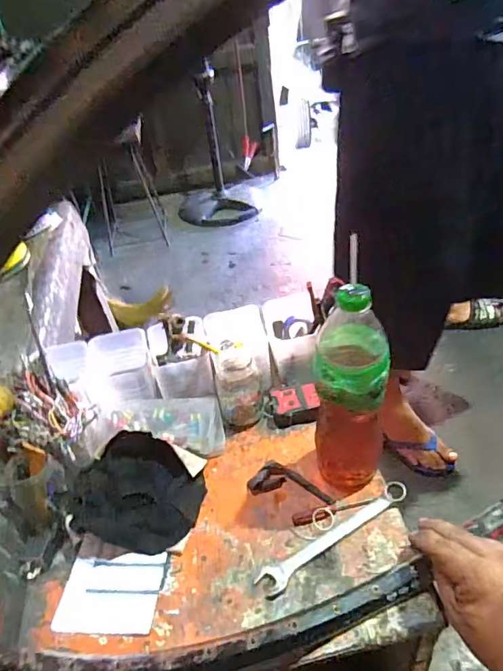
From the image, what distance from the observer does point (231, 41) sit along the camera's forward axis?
7.297 ft

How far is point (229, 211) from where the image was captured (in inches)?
93.47

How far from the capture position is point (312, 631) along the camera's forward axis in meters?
0.470

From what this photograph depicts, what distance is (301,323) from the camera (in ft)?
2.585

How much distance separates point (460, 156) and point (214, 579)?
2.378ft

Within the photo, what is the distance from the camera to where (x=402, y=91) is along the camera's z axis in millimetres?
778

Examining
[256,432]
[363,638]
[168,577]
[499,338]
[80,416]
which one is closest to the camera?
[363,638]

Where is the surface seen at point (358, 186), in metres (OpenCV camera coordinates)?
(0.187, -0.260, 0.859)

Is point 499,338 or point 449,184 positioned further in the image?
point 499,338

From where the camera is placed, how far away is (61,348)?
2.315 feet

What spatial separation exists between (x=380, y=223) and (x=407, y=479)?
0.606 m

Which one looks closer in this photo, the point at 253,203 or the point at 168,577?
the point at 168,577

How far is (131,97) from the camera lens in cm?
221.7

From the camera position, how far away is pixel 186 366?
700mm

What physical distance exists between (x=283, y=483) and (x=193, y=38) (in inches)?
87.63

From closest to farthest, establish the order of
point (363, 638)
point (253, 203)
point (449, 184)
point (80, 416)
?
point (363, 638)
point (80, 416)
point (449, 184)
point (253, 203)

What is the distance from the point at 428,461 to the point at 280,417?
0.616 meters

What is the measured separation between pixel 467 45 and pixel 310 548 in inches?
28.59

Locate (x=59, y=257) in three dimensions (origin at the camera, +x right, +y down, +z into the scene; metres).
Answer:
(-0.405, -0.165, 1.034)

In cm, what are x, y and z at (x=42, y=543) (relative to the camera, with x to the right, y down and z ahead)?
(-24.9, 24.7, 58.3)

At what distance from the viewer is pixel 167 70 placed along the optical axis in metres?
2.347

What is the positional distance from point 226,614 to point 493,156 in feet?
2.580

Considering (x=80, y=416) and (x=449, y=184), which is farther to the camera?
(x=449, y=184)
